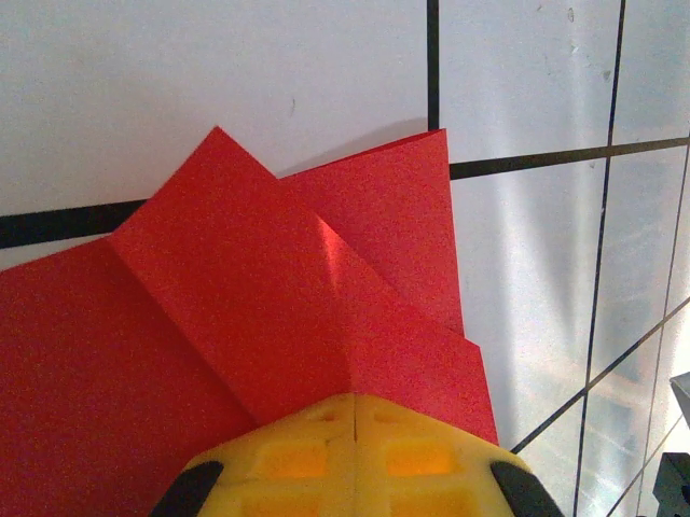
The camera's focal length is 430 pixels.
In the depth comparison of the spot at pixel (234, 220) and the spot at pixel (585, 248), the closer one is the spot at pixel (234, 220).
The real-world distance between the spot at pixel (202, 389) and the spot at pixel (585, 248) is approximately 14.8 centimetres.
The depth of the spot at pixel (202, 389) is 7.0 centimetres.
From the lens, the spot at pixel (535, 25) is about 11.5 centimetres away.
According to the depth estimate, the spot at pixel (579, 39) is 13.1 centimetres from the camera.
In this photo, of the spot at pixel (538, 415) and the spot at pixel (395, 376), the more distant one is the spot at pixel (538, 415).
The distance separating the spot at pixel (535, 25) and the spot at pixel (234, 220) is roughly 10.2 centimetres.
